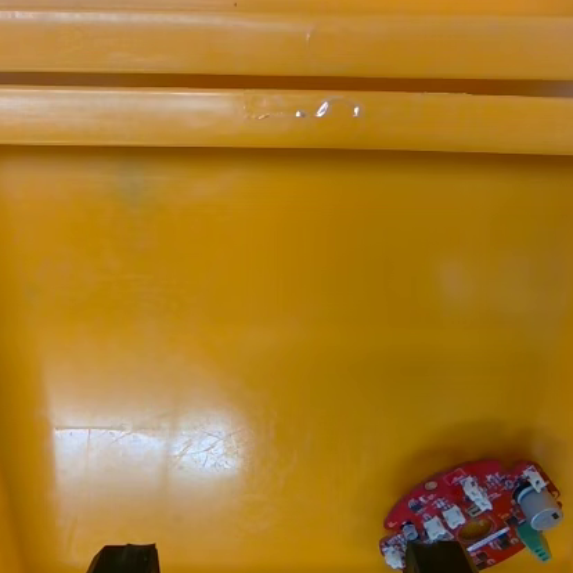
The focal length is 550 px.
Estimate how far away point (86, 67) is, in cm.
13.9
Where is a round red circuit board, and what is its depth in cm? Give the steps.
Pixel: (472, 514)
Edge pixels: (385, 518), (562, 512)
Apparent size = √((562 − 385)² + (518 − 512)²) = 177 px
Physical size ≈ 8.2 cm
Distance from the camera = focal length × physical size ÷ apparent size = 550 × 8.2 ÷ 177 = 25.5 cm
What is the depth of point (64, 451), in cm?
26.3
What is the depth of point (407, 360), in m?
0.25
